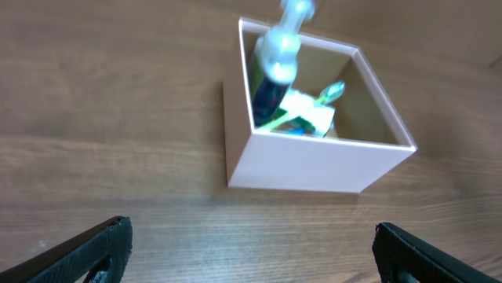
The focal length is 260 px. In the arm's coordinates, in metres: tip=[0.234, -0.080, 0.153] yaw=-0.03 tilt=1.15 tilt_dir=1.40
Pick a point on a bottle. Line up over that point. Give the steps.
Bottle: pixel (272, 70)
Spot straight below the gripper: below the image
Gap right in the image ≈ 0.045 m
Gap up in the image ≈ 0.206 m
Image right, in the arm's axes = (cos(yaw), sin(yaw)) = (cos(-0.03), sin(-0.03)) = (1.000, -0.030)
Image up, in the arm's axes = (-sin(yaw), cos(yaw)) = (0.030, 1.000)
Move = gap right × image right + gap up × image up = 0.045 × (1.000, -0.030) + 0.206 × (0.030, 1.000) = (0.051, 0.205) m
Target = tip + move = (0.234, -0.080) + (0.051, 0.205) = (0.285, 0.125) m
Length of the move = √(0.051² + 0.205²) = 0.211 m
Lined up to begin with (within 0.02 m)? 0.211 ≥ 0.02, so no
